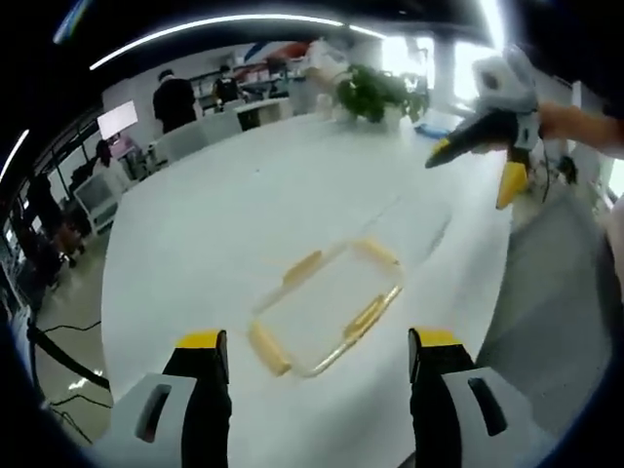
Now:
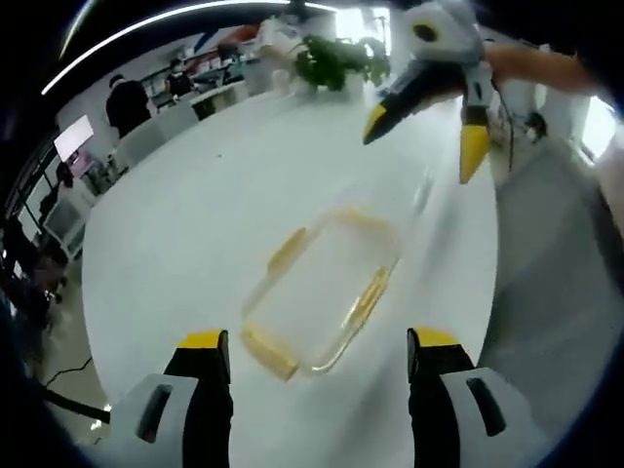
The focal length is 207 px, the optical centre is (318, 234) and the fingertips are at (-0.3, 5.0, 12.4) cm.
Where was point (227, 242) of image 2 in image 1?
[251, 251]
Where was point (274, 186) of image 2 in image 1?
[302, 208]
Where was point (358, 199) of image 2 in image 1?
[376, 232]
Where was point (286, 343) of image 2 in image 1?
[284, 344]
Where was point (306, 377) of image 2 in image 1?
[297, 376]
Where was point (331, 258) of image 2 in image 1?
[339, 280]
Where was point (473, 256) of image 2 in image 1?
[473, 298]
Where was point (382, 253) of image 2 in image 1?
[387, 282]
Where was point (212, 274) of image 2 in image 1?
[231, 276]
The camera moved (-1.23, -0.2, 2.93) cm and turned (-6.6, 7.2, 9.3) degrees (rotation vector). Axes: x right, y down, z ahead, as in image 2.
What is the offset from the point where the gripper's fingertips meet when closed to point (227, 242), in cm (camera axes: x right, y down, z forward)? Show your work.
In image 1: (251, 251)
Lens distortion: small
Without the rotation = (251, 251) rotated by (6.6, -7.2, -9.3) degrees = (223, 241)
Disparity in x = 223 - 227 = -4 px, too small to triangulate
Estimated depth ≈ 26.3 cm
Right of the camera ≈ -12.3 cm
Down from the camera ≈ 1.1 cm
Offset = (right, down, depth) - fingertips = (-12.3, 1.1, 26.3) - (-0.3, 5.0, 12.4) = (-12.0, -3.9, 13.9) cm
If I closed now, would that point be between the fingertips? no
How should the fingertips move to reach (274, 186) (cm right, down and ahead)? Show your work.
In image 1: (302, 208)
Lens distortion: small
Without the rotation = (302, 208) rotated by (6.6, -7.2, -9.3) degrees = (269, 188)
Disparity in x = 269 - 274 = -5 px, too small to triangulate
Estimated depth ≈ 33.0 cm
Right of the camera ≈ -7.2 cm
Down from the camera ≈ -7.8 cm
Offset = (right, down, depth) - fingertips = (-7.2, -7.8, 33.0) - (-0.3, 5.0, 12.4) = (-6.9, -12.8, 20.6) cm
If I closed now, would that point be between the fingertips? no
